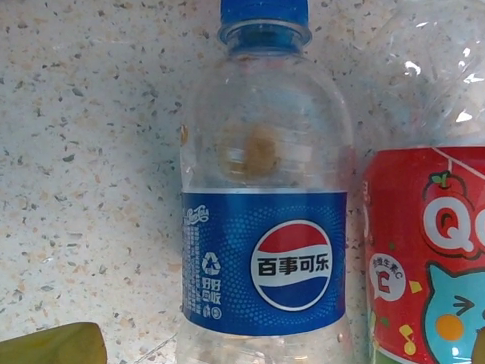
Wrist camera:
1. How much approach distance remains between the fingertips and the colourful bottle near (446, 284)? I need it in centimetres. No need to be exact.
4
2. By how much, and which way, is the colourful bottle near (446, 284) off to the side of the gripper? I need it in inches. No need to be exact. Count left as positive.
-2
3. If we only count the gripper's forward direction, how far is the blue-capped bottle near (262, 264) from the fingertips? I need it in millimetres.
24
